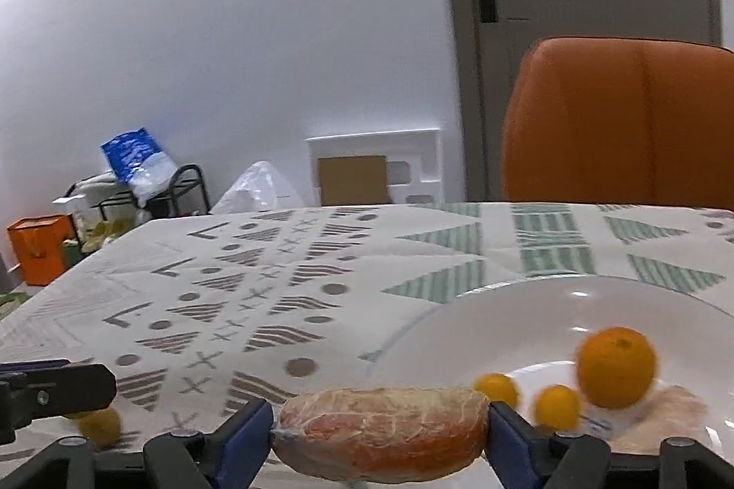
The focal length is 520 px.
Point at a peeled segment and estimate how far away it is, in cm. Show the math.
Position in the image: (390, 435)
Edges: (272, 438), (486, 434)
Apparent size = sqrt((486 - 272)^2 + (438 - 434)^2) = 214 px
Physical size ≈ 5.4 cm
Depth = focal length * physical size / apparent size = 520 * 5.4 / 214 = 13.1 cm
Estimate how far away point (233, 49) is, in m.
1.63
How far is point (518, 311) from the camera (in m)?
0.28
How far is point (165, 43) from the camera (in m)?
1.66
